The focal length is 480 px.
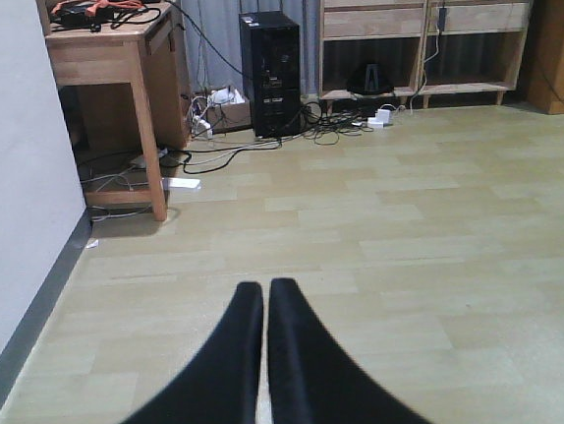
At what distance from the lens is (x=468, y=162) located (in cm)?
231.4

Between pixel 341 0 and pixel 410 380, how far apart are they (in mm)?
2078

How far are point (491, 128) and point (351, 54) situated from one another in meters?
0.984

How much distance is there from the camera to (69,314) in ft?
4.769

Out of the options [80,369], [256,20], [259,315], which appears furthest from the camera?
[256,20]

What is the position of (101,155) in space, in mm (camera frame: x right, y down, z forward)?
(-924, -287, 2462)

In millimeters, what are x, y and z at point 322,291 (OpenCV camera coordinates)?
(126, 246, 1520)

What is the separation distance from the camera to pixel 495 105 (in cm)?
301.1

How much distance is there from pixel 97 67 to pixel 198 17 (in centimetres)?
151.7

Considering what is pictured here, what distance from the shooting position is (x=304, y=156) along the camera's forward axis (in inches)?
95.23

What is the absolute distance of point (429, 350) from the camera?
4.298 feet

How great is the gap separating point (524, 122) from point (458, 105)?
416 millimetres

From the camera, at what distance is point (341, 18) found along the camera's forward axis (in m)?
2.656

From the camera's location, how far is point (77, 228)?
1.703m

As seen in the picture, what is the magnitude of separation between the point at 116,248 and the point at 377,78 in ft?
6.077

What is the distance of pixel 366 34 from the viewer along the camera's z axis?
106.62 inches

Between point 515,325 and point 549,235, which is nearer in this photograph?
point 515,325

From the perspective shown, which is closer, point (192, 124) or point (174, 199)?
point (174, 199)

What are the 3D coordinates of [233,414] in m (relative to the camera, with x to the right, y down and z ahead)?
(-0.007, 0.027, 0.066)

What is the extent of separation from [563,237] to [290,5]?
2.046 m

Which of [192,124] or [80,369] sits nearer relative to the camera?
[80,369]

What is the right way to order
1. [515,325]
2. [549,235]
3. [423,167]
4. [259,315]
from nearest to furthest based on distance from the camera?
[259,315] → [515,325] → [549,235] → [423,167]

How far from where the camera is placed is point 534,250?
66.78 inches
